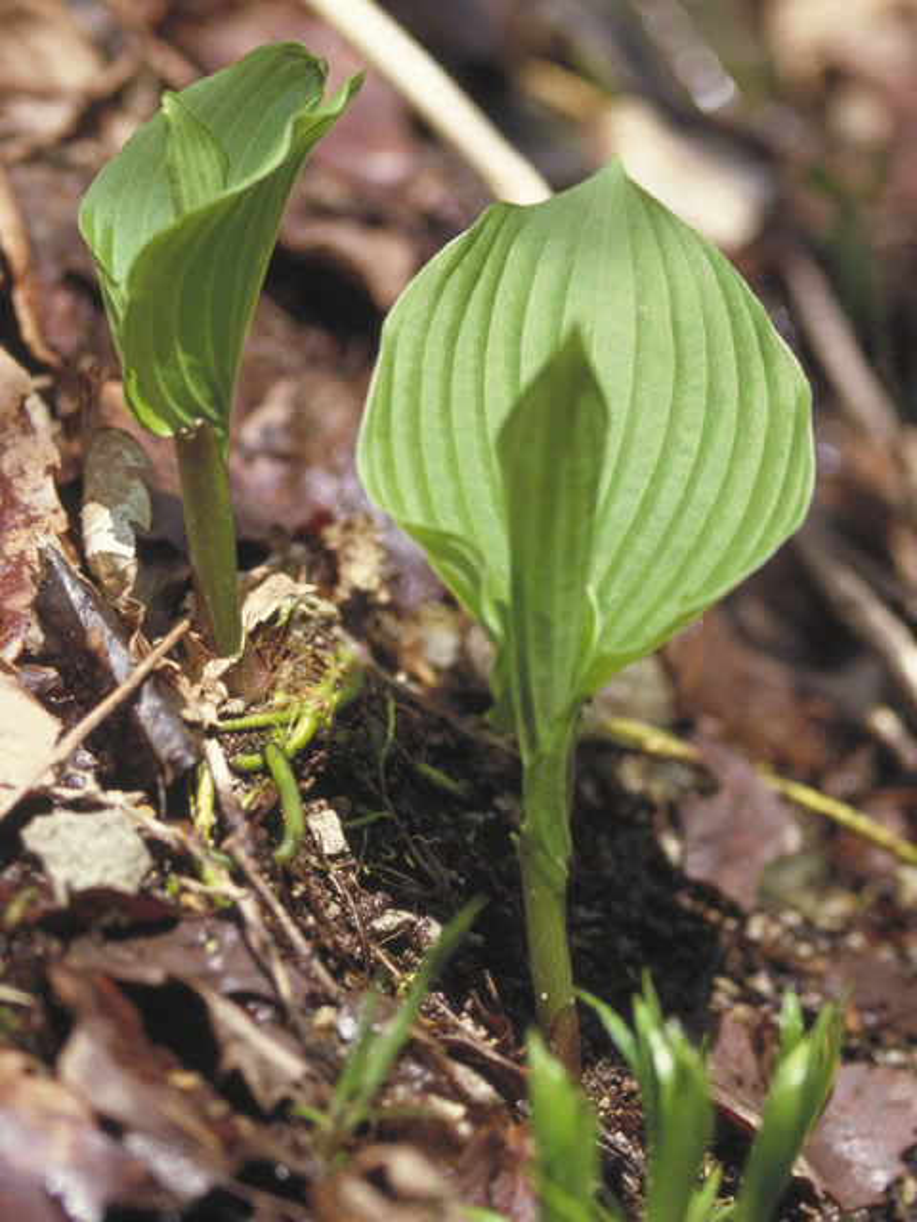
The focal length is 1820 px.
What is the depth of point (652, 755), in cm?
36.7
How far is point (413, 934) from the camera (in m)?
0.273
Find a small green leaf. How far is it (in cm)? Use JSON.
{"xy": [203, 226], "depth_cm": 23.8}
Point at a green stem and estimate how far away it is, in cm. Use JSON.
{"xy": [551, 894], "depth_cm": 26.1}
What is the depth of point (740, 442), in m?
0.262
